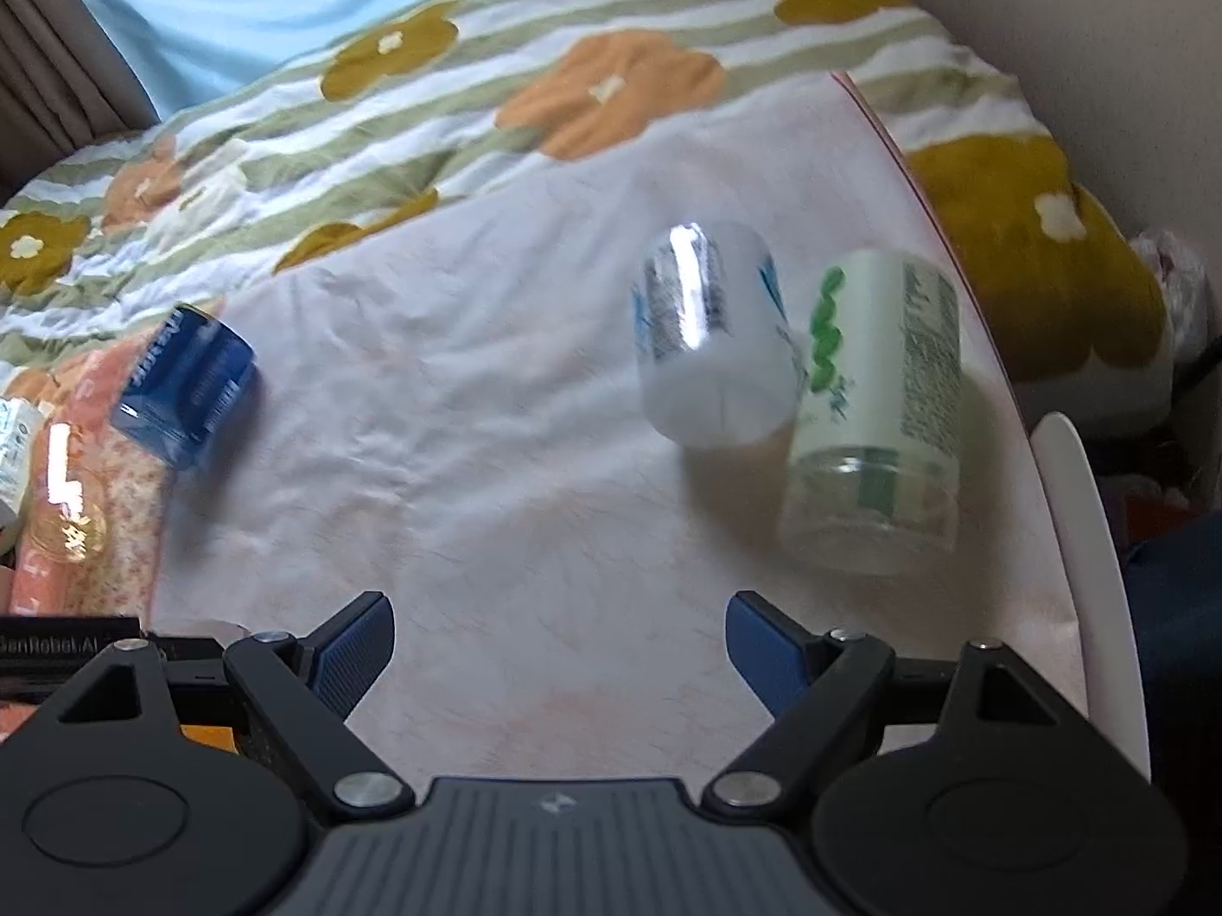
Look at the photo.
I need the length of the white cup at [716, 334].
A) 30.1 cm
B) 5.0 cm
C) 9.1 cm
D) 16.6 cm
-> C)
What width must the gripper clear to close on the white cup at [716, 334]?
A) 3.4 cm
B) 2.1 cm
C) 5.7 cm
-> C)
What's the depth to the green-printed cup at [875, 412]?
A) 10.5 cm
B) 18.0 cm
-> B)
What's the distance from my viewpoint to the white cup at [716, 334]?
A) 21.4 cm
B) 5.0 cm
C) 44.1 cm
D) 10.4 cm
-> A)
